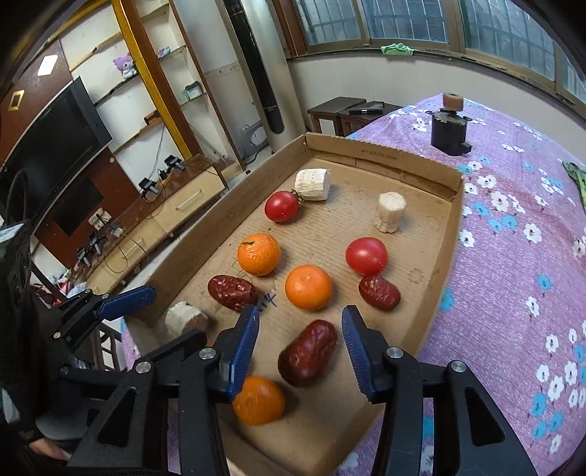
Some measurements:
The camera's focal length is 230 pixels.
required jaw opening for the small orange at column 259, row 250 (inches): 1.4
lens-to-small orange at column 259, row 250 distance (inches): 6.8
